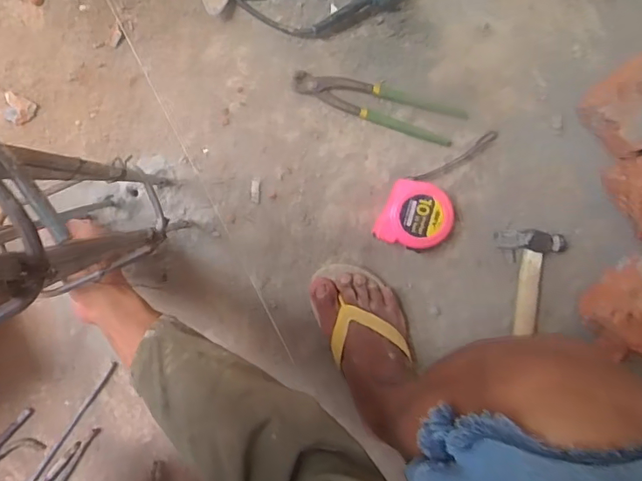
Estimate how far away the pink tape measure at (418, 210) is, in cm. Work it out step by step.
Opposite edges: (384, 206), (453, 228)
True span ~ 9.5 cm
Apparent span = sqrt((453 - 384)**2 + (228 - 206)**2) = 72 px
Focal length ~ 490 px
Distance from the camera = focal length * true span / apparent span = 490 * 9.5 / 72 = 64.7 cm
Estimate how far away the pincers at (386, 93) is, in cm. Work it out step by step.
Opposite edges: (293, 88), (450, 140)
True span ~ 21.5 cm
Apparent span = sqrt((450 - 293)**2 + (140 - 88)**2) = 165 px
Distance from the camera = focal length * true span / apparent span = 490 * 21.5 / 165 = 63.8 cm
